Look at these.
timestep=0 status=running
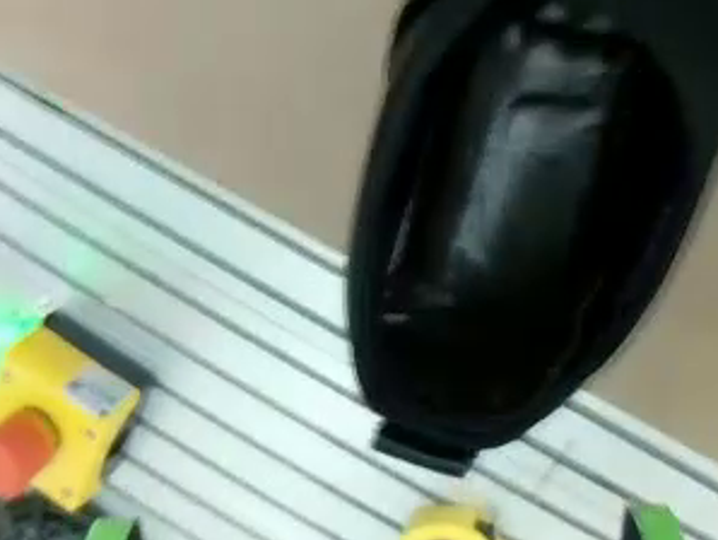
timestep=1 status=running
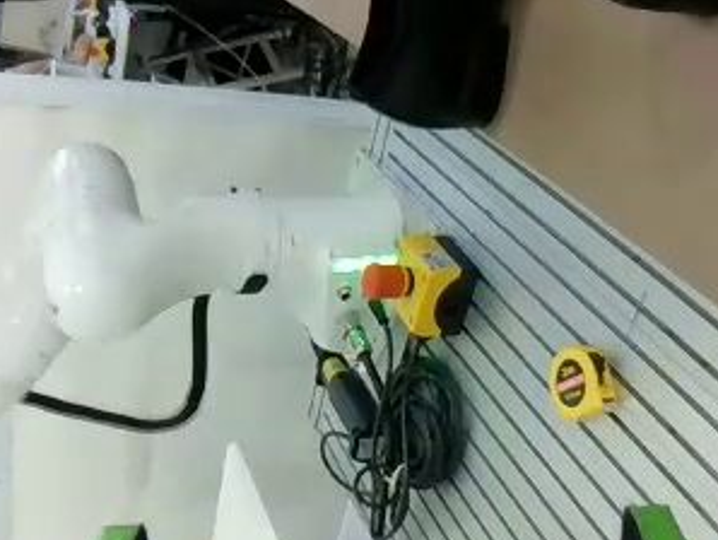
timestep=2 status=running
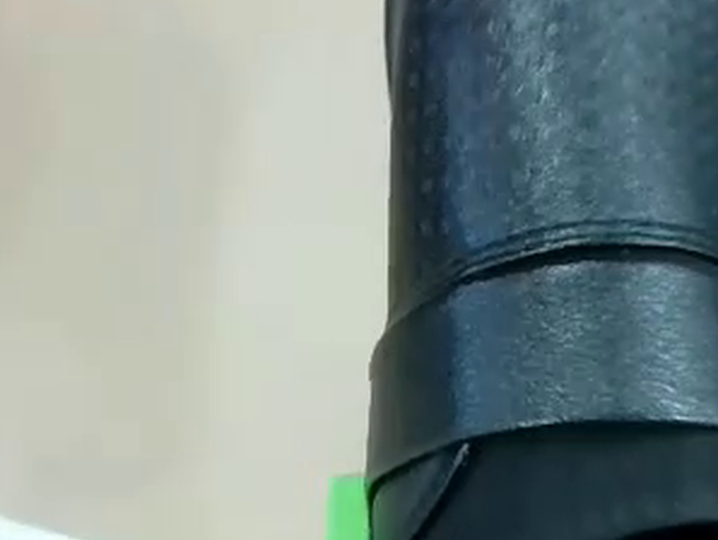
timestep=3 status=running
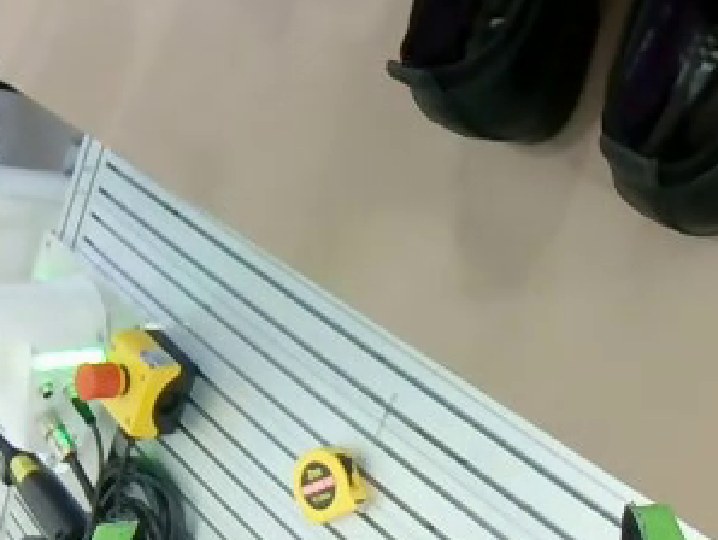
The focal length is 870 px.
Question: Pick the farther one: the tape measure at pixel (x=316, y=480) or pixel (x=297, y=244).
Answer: tape measure at pixel (x=316, y=480)

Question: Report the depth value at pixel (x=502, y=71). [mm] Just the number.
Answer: 366

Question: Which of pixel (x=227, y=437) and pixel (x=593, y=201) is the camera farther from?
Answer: pixel (x=227, y=437)

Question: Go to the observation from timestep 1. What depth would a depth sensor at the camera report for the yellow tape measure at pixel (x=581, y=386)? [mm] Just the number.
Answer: 682

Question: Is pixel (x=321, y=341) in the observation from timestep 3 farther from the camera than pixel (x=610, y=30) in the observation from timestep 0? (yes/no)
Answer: Yes.

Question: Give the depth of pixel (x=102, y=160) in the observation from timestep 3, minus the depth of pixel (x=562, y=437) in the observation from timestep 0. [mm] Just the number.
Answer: 511

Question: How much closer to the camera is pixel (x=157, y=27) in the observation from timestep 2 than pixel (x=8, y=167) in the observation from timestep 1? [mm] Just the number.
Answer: 1409

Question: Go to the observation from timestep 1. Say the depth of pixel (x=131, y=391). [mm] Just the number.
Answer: 2177

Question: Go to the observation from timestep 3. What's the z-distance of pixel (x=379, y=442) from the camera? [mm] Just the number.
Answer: 677

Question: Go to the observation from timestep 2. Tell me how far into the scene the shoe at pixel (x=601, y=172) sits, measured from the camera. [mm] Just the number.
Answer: 107

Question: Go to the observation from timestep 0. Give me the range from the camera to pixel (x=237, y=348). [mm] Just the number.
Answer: 477

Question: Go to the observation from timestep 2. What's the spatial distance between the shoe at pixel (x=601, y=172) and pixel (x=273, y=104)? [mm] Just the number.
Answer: 334

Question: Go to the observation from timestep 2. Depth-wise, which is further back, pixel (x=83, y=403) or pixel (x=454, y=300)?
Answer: pixel (x=83, y=403)

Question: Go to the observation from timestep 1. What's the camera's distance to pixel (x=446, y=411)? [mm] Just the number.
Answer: 891

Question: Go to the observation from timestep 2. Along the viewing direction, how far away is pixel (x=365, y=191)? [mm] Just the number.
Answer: 416

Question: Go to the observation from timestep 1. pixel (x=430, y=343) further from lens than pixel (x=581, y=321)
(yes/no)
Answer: Yes.

